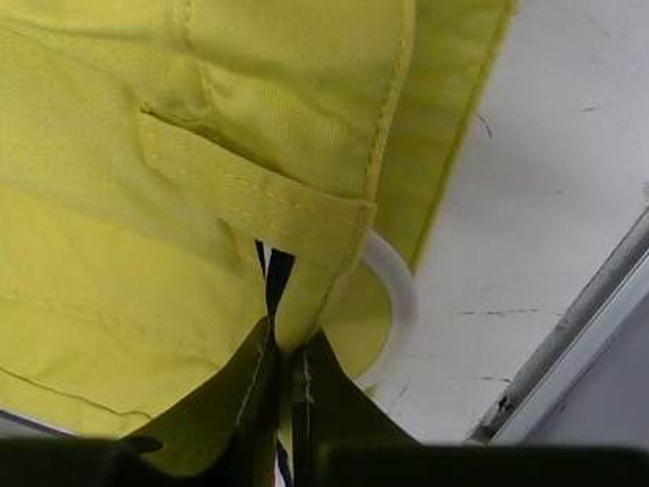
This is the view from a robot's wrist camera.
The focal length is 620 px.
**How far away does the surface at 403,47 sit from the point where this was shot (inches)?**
4.6 inches

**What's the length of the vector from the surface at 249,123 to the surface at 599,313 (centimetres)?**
15.4 centimetres

